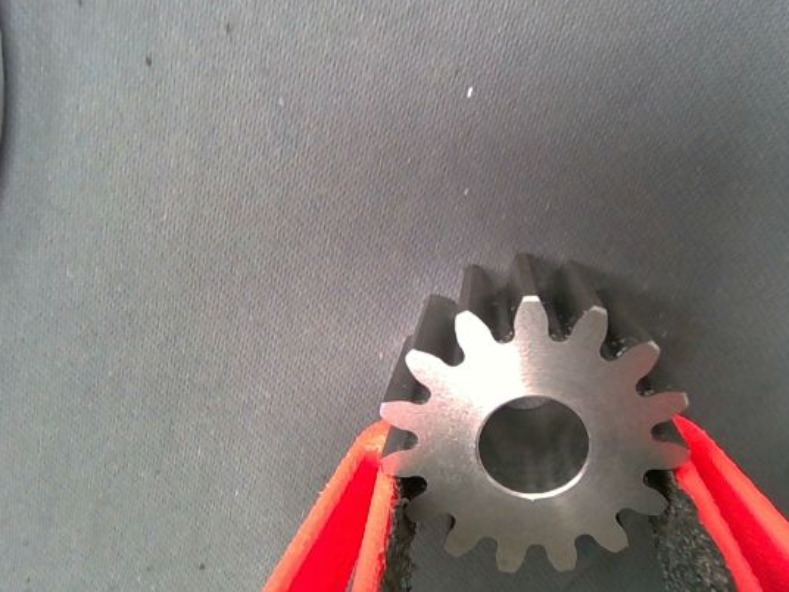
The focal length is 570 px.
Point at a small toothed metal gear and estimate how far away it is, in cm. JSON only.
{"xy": [535, 427], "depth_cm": 9.1}
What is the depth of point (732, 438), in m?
0.10
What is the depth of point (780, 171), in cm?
9.0
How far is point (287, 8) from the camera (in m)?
0.09
